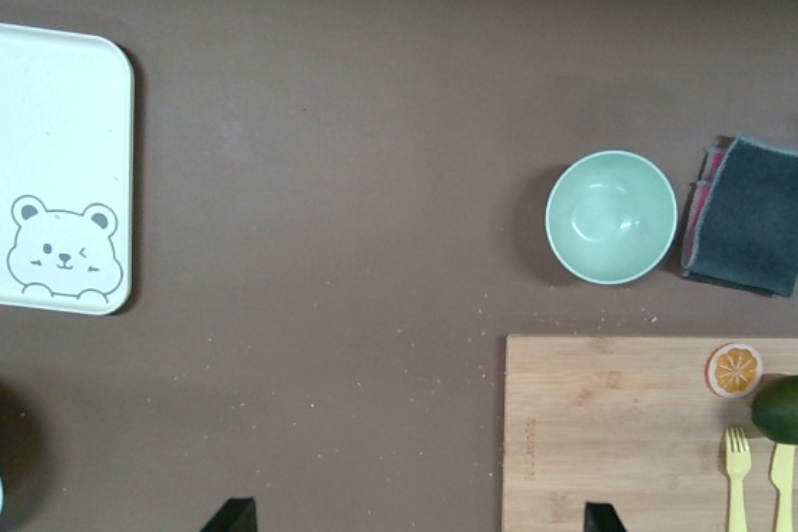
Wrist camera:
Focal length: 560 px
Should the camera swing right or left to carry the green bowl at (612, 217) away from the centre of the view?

left

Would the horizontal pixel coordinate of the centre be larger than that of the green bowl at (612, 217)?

no

